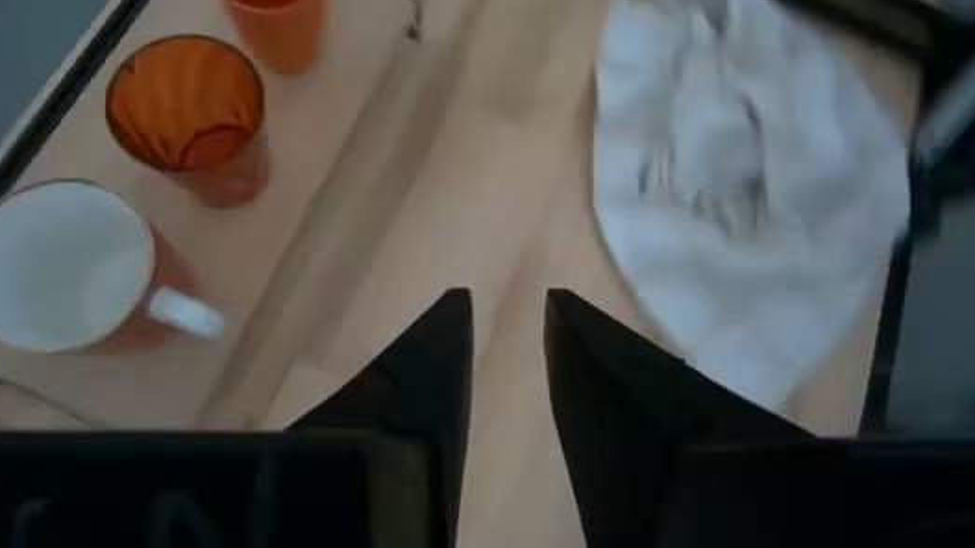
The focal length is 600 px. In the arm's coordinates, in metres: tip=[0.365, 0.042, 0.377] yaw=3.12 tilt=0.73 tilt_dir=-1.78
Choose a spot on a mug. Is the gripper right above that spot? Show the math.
Mug: pixel (67, 260)
Going straight down, the gripper lands at: (399, 419)
Error right in the picture ≈ -0.187 m
Error up in the picture ≈ 0.071 m
Picture right, in the arm's axes = (cos(yaw), sin(yaw)) = (cos(3.12), sin(3.12)) = (-1.000, 0.022)
Picture up, in the arm's axes = (-sin(yaw), cos(yaw)) = (-0.022, -1.000)
Move = error right · picture right + error up · picture up = -0.187 · (-1.000, 0.022) + 0.071 · (-0.022, -1.000) = (0.185, -0.075) m
Goal = tip + move = (0.365, 0.042) + (0.185, -0.075) = (0.550, -0.033) m
Distance to move = √(0.185² + (-0.075)²) = 0.200 m
Lined up (within 0.02 m)? 0.200 ≥ 0.02, so no
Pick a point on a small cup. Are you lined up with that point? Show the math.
Small cup: pixel (187, 86)
Going straight down, the gripper lands at: (399, 419)
Error right in the picture ≈ -0.152 m
Error up in the picture ≈ 0.197 m
Picture right, in the arm's axes = (cos(yaw), sin(yaw)) = (cos(3.12), sin(3.12)) = (-1.000, 0.022)
Picture up, in the arm's axes = (-sin(yaw), cos(yaw)) = (-0.022, -1.000)
Move = error right · picture right + error up · picture up = -0.152 · (-1.000, 0.022) + 0.197 · (-0.022, -1.000) = (0.148, -0.200) m
Goal = tip + move = (0.365, 0.042) + (0.148, -0.200) = (0.513, -0.158) m
Distance to move = √(0.148² + (-0.200)²) = 0.249 m
Lined up (within 0.02 m)? 0.249 ≥ 0.02, so no
